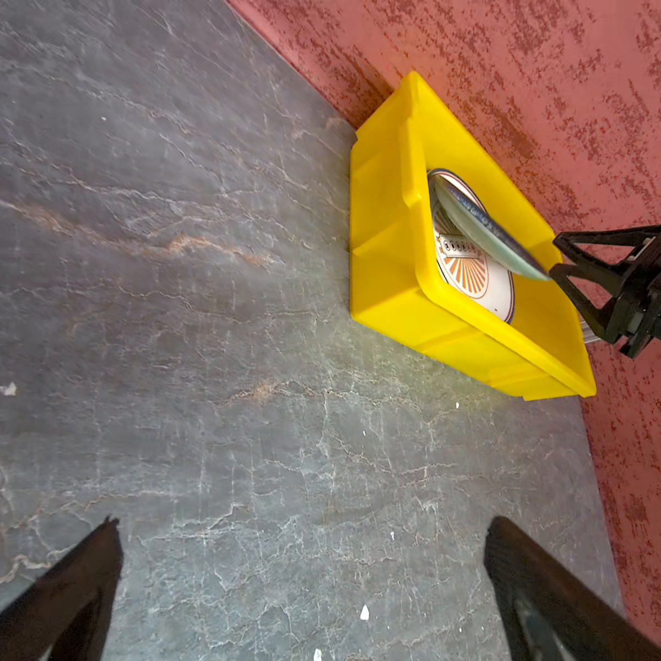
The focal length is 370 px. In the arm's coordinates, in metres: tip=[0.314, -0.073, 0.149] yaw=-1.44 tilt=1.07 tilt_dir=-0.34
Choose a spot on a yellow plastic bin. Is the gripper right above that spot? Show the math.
Yellow plastic bin: at (526, 356)
Where the gripper would land: (132, 523)
Offset right in the image ≈ 0.325 m
Offset up in the image ≈ 0.136 m
Image right, in the arm's axes = (cos(yaw), sin(yaw)) = (cos(-1.44), sin(-1.44)) = (0.130, -0.991)
Image up, in the arm's axes = (-sin(yaw), cos(yaw)) = (0.991, 0.130)
Move = offset right · image right + offset up · image up = 0.325 · (0.130, -0.991) + 0.136 · (0.991, 0.130) = (0.177, -0.304) m
Target = tip + move = (0.314, -0.073) + (0.177, -0.304) = (0.491, -0.377) m
Distance to move = √(0.177² + (-0.304)²) = 0.352 m
Lined up (within 0.02 m)? 0.352 ≥ 0.02, so no
